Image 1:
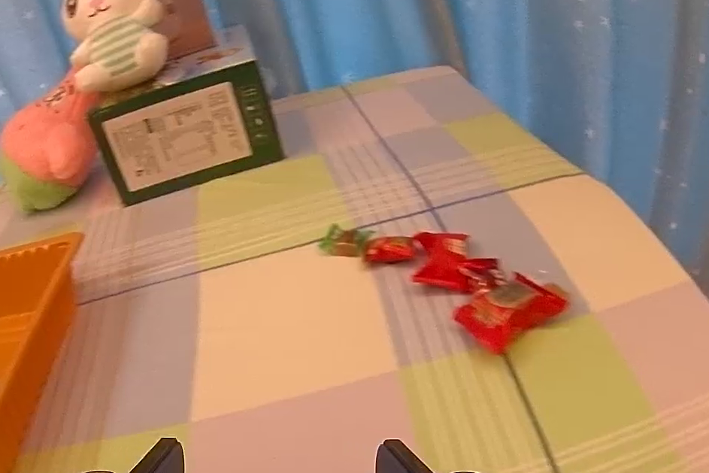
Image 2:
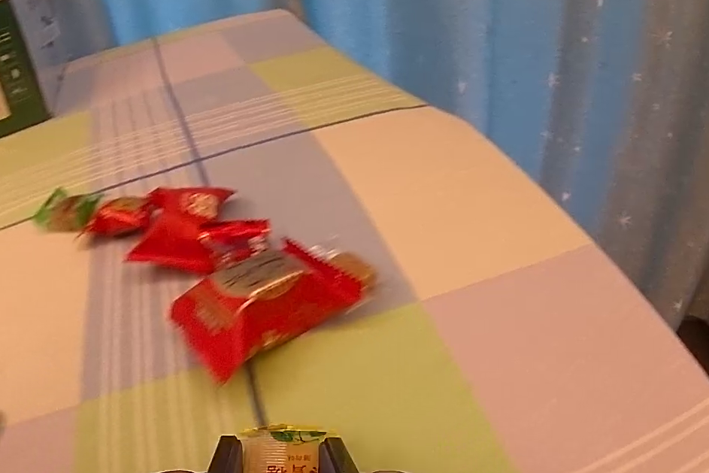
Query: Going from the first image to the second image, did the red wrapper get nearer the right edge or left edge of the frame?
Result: left edge
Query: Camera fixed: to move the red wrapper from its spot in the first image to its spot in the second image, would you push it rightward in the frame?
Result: no
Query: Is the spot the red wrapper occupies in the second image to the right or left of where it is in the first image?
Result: left
